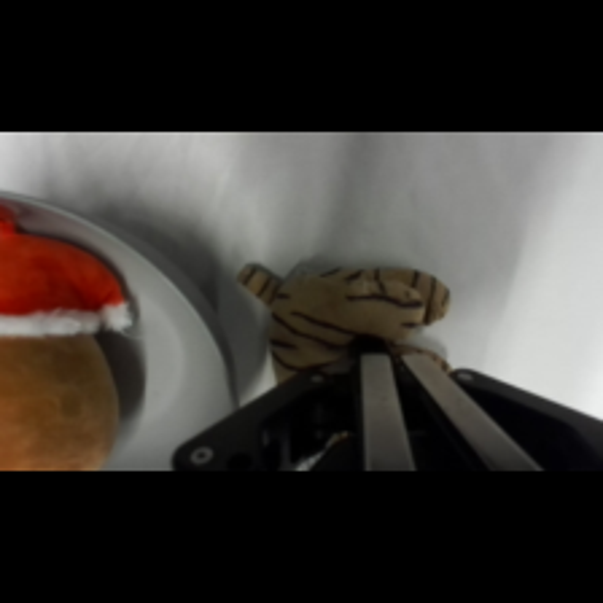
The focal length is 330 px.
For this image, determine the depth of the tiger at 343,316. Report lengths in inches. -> It's roughly 5.8in from the lens.
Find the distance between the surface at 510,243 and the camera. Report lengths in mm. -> 174mm or so.
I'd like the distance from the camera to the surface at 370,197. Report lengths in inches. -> The camera is 6.6in from the surface at 370,197.
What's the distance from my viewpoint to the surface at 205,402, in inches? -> Close to 7.3in.
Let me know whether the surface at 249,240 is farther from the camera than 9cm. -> Yes
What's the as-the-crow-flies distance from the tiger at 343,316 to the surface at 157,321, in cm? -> Straight line: 10.4cm.
